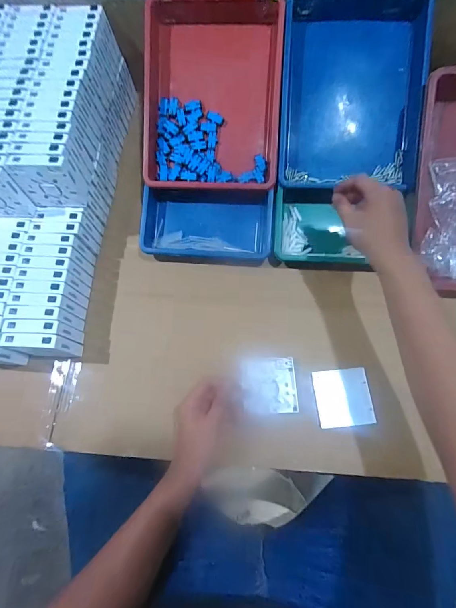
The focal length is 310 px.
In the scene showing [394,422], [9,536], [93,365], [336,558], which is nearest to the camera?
[336,558]

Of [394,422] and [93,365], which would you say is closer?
[394,422]

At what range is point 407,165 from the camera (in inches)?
21.44

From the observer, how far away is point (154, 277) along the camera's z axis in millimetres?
603

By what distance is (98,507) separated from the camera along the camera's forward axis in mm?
495

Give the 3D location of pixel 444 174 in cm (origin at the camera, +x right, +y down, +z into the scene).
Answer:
(37.3, -22.3, 53.0)

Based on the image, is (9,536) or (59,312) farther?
(9,536)

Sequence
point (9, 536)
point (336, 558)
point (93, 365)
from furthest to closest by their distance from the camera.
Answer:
point (9, 536)
point (93, 365)
point (336, 558)

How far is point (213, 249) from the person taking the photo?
592mm

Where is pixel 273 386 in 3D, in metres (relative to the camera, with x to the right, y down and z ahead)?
(0.073, 0.134, 0.507)

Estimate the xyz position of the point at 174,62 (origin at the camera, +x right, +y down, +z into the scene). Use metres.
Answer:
(-0.097, -0.438, 0.562)

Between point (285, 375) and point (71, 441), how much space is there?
36.6 cm

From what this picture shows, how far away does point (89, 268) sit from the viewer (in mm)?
582

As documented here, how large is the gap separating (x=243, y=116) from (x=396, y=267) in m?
0.397

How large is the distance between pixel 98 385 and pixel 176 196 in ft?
1.198

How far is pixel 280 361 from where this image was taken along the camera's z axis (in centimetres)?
52.1

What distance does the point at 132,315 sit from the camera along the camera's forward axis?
23.05 inches

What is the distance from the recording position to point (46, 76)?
1.688 ft

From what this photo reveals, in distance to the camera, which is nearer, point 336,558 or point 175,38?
point 336,558

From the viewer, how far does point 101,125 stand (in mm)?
582

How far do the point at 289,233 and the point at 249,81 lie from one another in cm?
28.5

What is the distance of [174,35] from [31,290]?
512 mm

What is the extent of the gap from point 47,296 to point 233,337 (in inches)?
13.20
